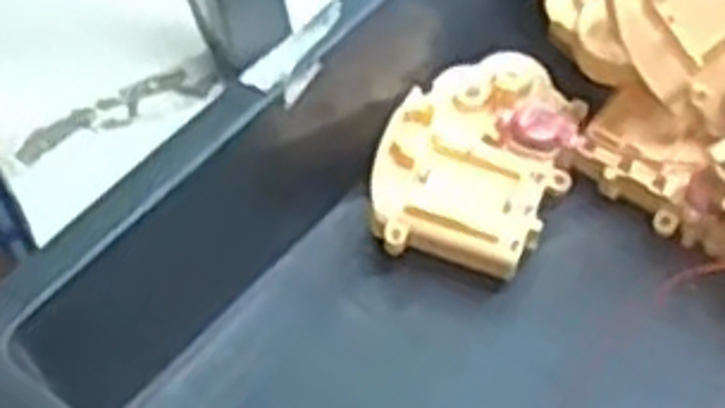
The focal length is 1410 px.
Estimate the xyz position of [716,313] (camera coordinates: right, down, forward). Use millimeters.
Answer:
(141, 43, 552)

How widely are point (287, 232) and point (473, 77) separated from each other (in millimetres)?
100

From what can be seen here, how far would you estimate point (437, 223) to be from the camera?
549 mm

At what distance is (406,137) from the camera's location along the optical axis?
563 mm

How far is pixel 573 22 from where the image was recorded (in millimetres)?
575

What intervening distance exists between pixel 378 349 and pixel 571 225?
95 millimetres

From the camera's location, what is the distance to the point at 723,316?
55.1 cm

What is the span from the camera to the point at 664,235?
1.846 feet

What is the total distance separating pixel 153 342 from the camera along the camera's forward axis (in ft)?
1.77

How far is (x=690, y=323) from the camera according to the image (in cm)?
55.1

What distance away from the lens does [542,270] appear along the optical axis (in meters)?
0.57

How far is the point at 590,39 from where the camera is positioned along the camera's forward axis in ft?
1.87

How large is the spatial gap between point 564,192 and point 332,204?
9.4 centimetres

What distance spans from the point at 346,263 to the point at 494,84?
0.311 feet

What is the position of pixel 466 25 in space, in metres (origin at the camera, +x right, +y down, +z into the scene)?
(0.044, -0.075, 0.598)

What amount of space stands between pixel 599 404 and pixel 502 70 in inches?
5.68

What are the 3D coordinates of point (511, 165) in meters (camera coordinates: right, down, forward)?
(0.060, -0.015, 0.563)

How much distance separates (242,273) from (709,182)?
18.5 cm
